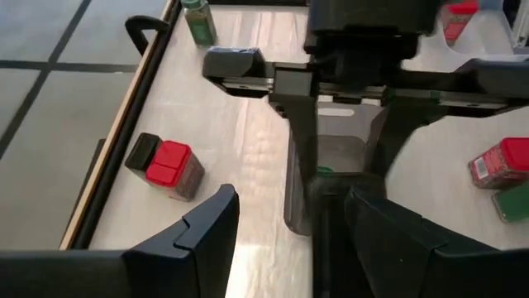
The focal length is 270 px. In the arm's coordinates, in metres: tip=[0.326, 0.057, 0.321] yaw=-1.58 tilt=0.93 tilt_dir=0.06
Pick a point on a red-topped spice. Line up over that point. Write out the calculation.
Red-topped spice: pixel (169, 166)
Where the gripper would land: (295, 287)
Gap right in the picture ≈ -0.164 m
Gap up in the picture ≈ 0.140 m
Picture right, in the arm's axes = (cos(yaw), sin(yaw)) = (cos(-1.58), sin(-1.58)) = (-0.009, -1.000)
Picture up, in the arm's axes = (-sin(yaw), cos(yaw)) = (1.000, -0.009)
Move = gap right * picture right + gap up * picture up = -0.164 * (-0.009, -1.000) + 0.140 * (1.000, -0.009) = (0.141, 0.163) m
Goal = tip + move = (0.326, 0.057) + (0.141, 0.163) = (0.467, 0.220) m
Length of the move = sqrt(0.141^2 + 0.163^2) = 0.216 m
Lined up before moving (within 0.02 m)? 0.216 >= 0.02, so no
